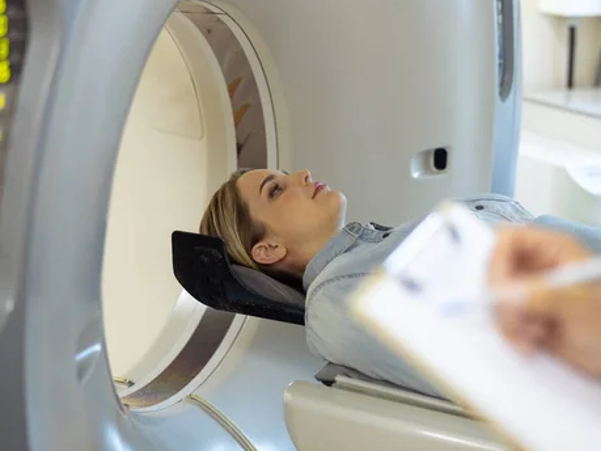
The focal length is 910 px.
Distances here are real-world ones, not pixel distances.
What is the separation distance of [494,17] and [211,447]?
0.68m

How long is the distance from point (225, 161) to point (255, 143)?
0.31ft

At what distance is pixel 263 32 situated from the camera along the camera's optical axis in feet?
3.59

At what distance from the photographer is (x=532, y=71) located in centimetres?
256

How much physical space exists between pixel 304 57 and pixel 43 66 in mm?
551

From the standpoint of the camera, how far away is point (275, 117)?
3.85 feet

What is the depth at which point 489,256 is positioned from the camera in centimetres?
41

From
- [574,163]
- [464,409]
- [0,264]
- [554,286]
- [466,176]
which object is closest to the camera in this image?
[554,286]

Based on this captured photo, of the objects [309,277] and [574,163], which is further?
[574,163]

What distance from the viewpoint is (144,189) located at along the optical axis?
1.43 metres

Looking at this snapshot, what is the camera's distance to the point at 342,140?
3.83 ft

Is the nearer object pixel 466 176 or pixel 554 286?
pixel 554 286

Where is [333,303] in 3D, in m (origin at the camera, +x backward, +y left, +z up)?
(-0.93, -0.03, -0.08)

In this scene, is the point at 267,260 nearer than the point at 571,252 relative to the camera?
No

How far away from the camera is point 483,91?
126cm

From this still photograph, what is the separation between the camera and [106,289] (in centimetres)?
154

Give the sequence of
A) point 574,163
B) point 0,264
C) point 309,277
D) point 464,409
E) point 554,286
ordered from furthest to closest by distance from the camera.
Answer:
point 574,163, point 309,277, point 464,409, point 0,264, point 554,286

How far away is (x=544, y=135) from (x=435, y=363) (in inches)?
81.7

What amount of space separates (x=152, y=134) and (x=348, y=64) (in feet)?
1.32

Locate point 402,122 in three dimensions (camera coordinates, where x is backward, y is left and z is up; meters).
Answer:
(-1.19, -0.13, 0.13)

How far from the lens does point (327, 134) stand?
1164mm

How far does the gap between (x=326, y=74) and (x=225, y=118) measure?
0.20m

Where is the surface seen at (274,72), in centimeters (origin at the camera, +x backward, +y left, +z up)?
(-114, 3, 19)
